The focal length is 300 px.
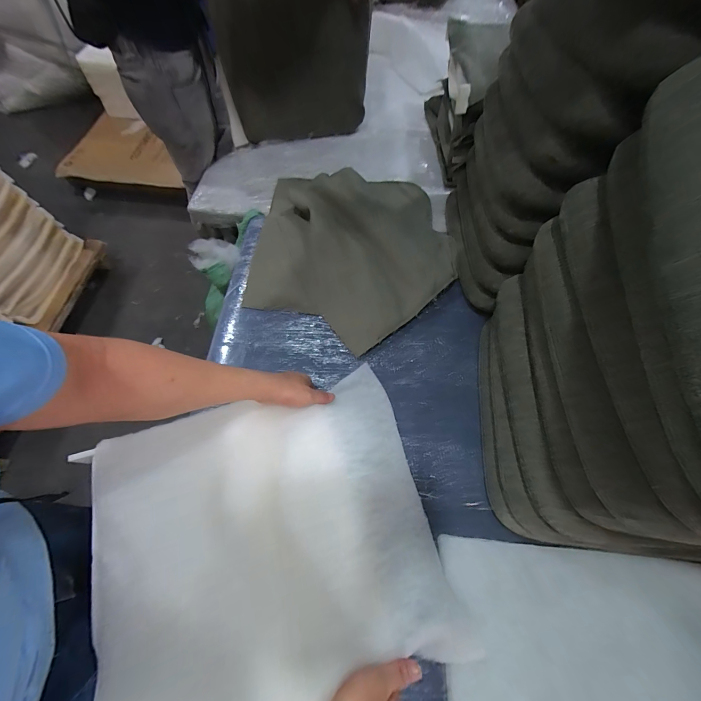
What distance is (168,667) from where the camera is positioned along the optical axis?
1.303 ft

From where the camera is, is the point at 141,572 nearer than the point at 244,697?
No

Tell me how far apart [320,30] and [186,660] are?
1.337 m

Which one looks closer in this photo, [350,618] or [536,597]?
[350,618]

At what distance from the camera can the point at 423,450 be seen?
599mm

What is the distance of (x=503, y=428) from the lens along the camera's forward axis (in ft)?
1.716

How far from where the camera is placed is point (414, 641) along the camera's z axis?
1.383 ft

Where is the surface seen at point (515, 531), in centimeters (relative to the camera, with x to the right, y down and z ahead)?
(27.9, 30.6, 51.0)

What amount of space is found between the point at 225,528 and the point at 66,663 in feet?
0.723

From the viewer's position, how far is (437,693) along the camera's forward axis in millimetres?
448

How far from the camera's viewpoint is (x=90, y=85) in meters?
1.840

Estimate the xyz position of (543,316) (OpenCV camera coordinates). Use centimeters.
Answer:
(27.8, -5.0, 43.6)

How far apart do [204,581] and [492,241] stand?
0.765 meters

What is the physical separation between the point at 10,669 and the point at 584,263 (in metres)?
0.676

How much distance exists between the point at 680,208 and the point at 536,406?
0.990ft

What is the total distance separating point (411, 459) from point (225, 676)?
405 mm

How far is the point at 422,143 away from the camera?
1.026 meters

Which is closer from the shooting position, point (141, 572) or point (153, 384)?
point (153, 384)

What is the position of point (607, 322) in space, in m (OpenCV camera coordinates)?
(0.282, -0.031, 0.331)

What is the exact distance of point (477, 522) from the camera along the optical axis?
540 millimetres

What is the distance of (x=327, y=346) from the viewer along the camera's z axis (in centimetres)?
68.7

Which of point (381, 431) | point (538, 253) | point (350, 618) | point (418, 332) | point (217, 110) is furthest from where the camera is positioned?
point (217, 110)

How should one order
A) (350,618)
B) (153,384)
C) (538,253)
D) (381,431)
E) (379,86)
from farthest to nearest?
1. (379,86)
2. (381,431)
3. (538,253)
4. (350,618)
5. (153,384)
